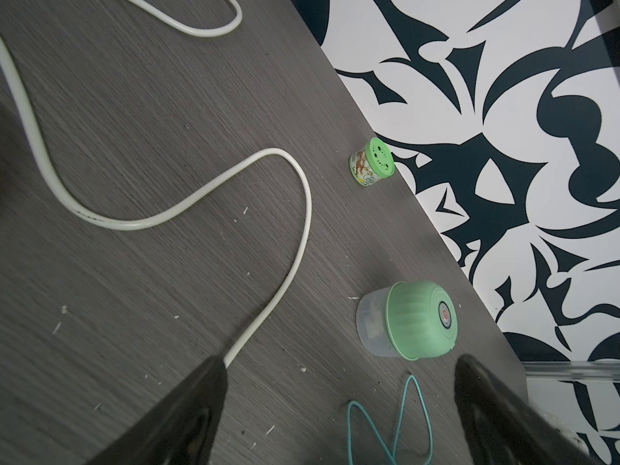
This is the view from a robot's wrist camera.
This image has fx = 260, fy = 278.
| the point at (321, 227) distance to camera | 369 millimeters |
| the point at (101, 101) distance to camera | 243 millimeters |
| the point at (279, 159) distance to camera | 357 millimeters |
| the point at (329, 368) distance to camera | 310 millimeters |
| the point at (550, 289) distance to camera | 611 millimeters |
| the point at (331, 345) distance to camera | 321 millimeters |
